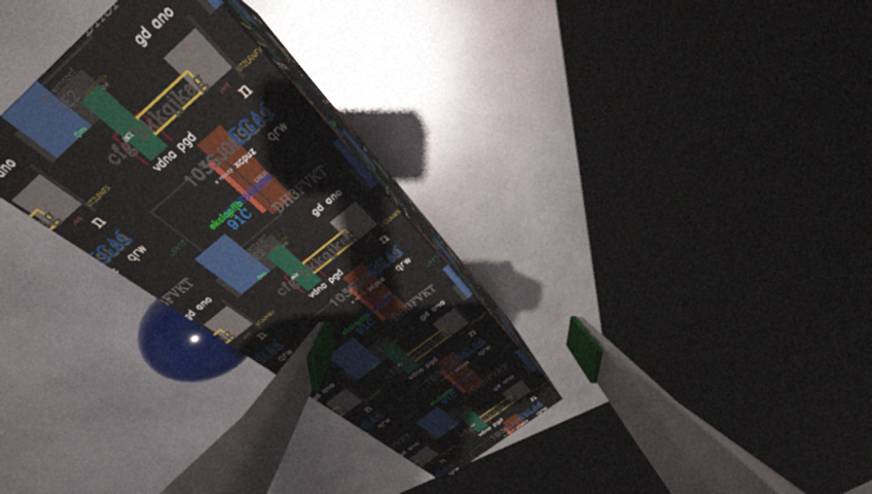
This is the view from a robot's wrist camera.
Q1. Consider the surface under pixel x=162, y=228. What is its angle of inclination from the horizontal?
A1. About 0°.

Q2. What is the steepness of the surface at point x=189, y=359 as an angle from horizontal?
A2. About 9°.

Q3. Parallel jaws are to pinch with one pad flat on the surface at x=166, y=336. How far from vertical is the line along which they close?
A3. About 34°.

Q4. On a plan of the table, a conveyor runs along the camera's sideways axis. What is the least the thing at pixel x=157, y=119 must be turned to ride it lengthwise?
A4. About 54°.

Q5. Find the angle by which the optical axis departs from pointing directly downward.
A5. About 27°.

